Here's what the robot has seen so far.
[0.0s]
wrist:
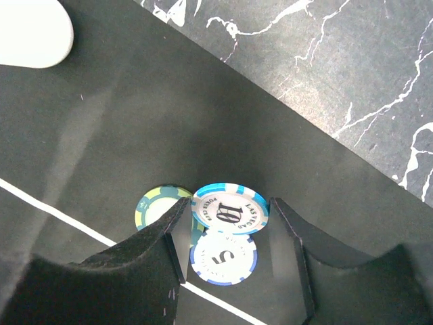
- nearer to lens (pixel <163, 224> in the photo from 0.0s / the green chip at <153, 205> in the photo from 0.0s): pixel <163, 224> in the photo from 0.0s
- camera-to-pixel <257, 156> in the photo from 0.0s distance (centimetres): 16.1
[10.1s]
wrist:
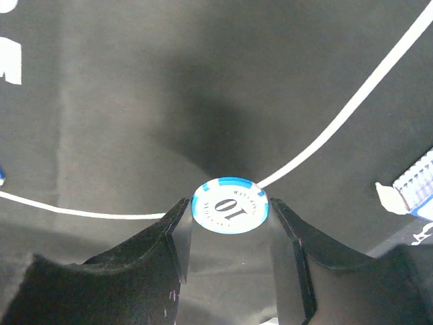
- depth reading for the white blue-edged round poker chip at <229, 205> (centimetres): 14.6
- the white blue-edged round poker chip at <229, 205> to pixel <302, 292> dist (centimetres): 7.1
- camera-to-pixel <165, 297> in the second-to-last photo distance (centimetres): 9.8
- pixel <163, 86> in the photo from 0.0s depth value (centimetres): 15.4
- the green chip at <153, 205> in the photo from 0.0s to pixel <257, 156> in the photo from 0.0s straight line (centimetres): 6.4
